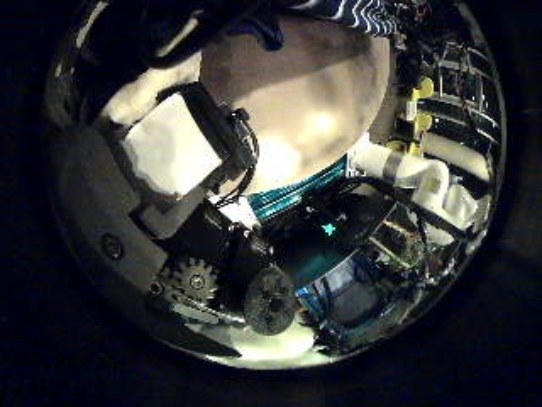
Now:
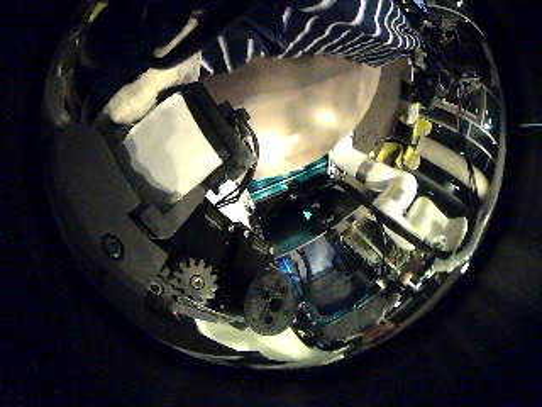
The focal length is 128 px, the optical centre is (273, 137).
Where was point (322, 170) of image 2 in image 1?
[340, 173]
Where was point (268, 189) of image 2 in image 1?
[277, 202]
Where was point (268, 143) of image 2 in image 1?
[278, 135]
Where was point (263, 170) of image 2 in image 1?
[272, 177]
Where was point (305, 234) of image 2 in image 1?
[332, 256]
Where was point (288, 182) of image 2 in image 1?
[301, 192]
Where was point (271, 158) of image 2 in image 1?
[283, 158]
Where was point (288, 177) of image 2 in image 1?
[301, 186]
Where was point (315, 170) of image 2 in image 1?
[332, 174]
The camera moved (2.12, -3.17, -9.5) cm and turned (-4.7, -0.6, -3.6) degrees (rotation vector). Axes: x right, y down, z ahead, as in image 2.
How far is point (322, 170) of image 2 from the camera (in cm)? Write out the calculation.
In image 1: (340, 173)
Lens distortion: too large to triangulate
Depth ~ 48.8 cm
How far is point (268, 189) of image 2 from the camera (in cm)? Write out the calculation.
In image 1: (277, 202)
Lens distortion: small
With the camera's turn undone = (277, 202) rotated by (4.7, 0.6, 3.6) degrees = (275, 189)
Disparity in x = 275 - 268 = 7 px, too small to triangulate
Depth ~ 41.7 cm
